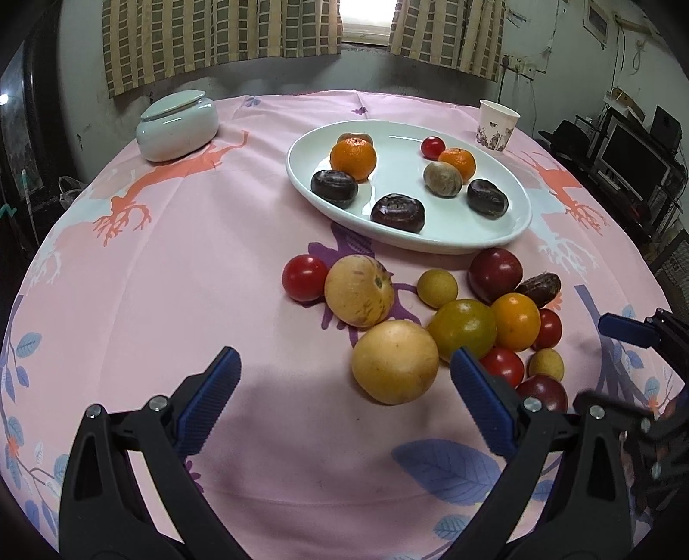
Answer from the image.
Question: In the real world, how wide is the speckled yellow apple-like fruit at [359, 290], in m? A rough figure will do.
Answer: 0.04m.

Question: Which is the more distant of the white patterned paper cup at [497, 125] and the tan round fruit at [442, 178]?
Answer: The white patterned paper cup.

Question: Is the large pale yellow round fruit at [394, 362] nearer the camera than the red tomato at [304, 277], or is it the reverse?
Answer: The large pale yellow round fruit.

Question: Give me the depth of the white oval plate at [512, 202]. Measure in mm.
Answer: 236mm.

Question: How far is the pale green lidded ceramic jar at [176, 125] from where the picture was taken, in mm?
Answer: 267mm.

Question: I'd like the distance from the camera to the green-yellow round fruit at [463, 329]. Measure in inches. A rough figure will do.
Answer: 5in.

